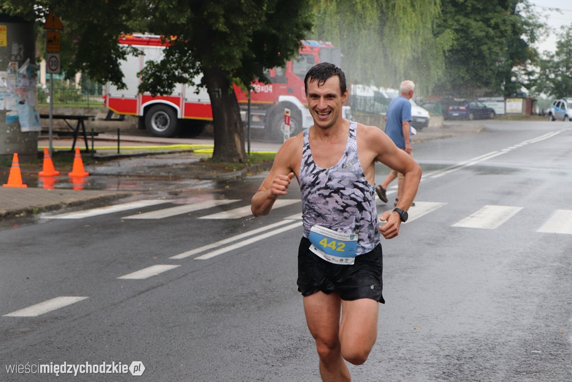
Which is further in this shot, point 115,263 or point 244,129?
point 244,129

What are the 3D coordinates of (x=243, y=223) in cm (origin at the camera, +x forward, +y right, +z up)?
(1079, -58, -44)

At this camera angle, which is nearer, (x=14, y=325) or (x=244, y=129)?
(x=14, y=325)

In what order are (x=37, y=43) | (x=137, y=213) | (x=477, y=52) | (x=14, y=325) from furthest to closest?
(x=477, y=52)
(x=37, y=43)
(x=137, y=213)
(x=14, y=325)

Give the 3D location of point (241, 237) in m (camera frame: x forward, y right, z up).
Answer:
(9.71, -0.55, -0.58)

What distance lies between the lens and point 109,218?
1145 cm

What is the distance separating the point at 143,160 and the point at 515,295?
48.8 ft

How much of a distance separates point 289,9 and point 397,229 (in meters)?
14.8

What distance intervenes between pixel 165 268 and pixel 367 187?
4321 millimetres

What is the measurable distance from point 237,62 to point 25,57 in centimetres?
521

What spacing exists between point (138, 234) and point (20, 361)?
5.05 meters

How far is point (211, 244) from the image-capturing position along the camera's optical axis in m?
9.26

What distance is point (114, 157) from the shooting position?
20.9m

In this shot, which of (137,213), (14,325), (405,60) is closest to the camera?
(14,325)

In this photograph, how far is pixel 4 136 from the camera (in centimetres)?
1809

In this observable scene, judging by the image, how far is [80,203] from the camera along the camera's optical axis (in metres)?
12.9

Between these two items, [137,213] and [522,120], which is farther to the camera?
[522,120]

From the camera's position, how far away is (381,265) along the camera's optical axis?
13.3 ft

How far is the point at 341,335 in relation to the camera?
3.87 metres

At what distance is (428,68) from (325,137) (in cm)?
3851

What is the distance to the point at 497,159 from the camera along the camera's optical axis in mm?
23000

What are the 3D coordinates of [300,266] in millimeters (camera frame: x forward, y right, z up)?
(4105, 74, -391)

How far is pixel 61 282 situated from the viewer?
7328 mm
